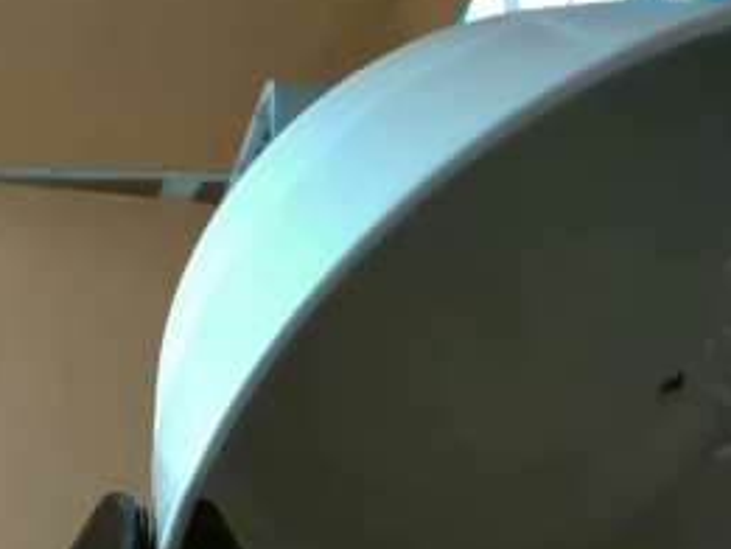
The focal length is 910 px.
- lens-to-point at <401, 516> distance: 14.5 centimeters
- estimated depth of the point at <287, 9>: 78.7 centimeters
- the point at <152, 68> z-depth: 87.1 centimeters
